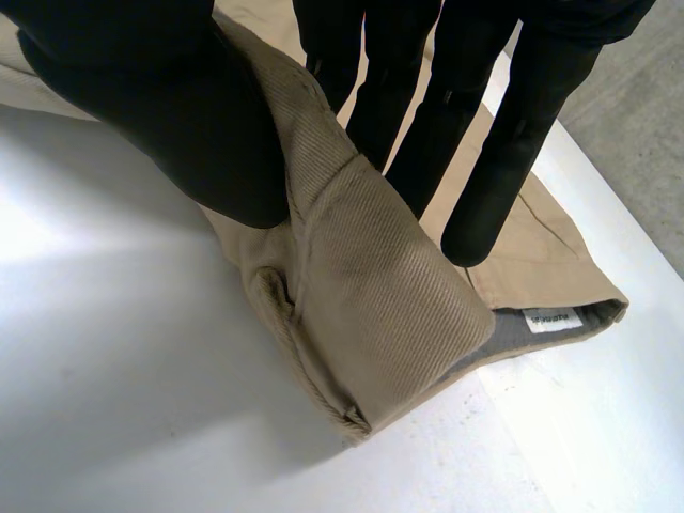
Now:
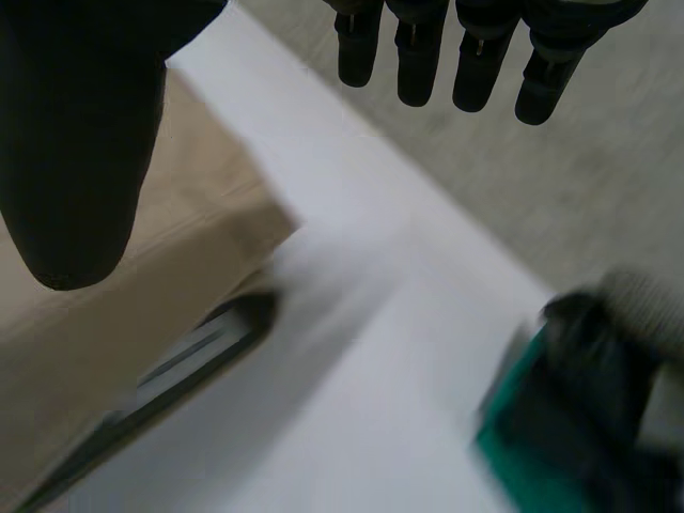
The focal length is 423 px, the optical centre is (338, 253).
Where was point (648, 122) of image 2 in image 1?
out of view
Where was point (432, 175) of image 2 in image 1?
[669, 259]
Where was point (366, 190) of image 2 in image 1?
[617, 261]
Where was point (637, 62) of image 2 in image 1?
out of view
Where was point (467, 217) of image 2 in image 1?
out of view
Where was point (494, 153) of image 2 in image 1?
out of view
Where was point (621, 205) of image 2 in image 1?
out of view
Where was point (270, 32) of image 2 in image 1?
hidden
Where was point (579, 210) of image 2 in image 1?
out of view
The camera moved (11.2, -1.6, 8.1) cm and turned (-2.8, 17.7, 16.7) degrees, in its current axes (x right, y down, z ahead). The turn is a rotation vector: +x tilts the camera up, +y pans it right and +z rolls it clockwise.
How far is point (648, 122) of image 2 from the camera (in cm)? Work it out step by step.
In image 1: out of view, so can't triangulate
Depth ≈ 49.8 cm
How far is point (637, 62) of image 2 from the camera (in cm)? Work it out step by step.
In image 1: out of view, so can't triangulate
Depth ≈ 48.4 cm
